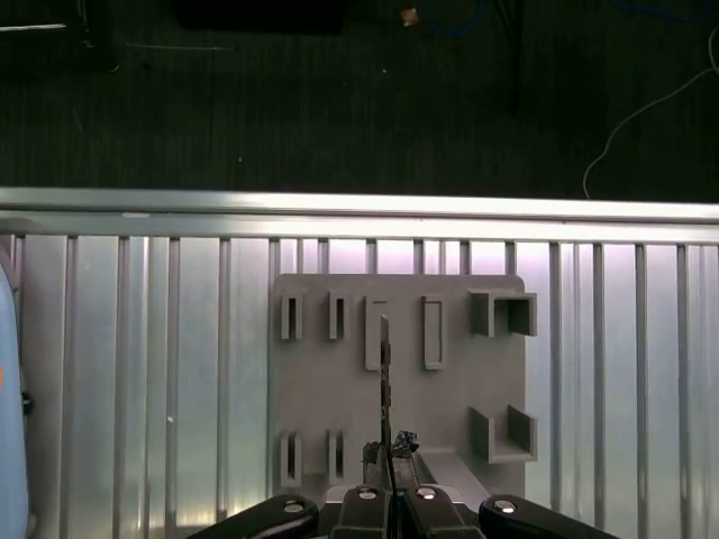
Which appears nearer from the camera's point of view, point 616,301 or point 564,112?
point 616,301

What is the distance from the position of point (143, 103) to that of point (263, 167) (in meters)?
0.348

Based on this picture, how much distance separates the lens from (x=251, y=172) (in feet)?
3.775

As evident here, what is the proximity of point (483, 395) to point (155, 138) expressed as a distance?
1.089 metres

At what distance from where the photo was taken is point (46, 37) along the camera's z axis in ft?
3.677

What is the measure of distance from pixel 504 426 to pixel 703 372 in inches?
7.55

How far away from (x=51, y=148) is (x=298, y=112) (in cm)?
63.3

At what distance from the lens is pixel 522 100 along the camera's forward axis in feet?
4.047

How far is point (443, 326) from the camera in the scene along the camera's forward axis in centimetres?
35.2

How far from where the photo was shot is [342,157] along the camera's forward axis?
1174 millimetres

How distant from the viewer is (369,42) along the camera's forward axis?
3.921ft

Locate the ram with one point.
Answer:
[387, 382]

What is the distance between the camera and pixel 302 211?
366 millimetres

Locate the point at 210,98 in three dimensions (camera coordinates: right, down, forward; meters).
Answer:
(-0.382, -0.461, 1.149)

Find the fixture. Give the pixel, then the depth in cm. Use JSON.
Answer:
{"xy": [448, 392], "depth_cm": 36.2}

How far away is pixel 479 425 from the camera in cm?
34.4

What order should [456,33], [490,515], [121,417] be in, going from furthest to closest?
[456,33] → [121,417] → [490,515]

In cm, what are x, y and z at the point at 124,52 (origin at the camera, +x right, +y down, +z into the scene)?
(-60.3, -57.7, 113.5)
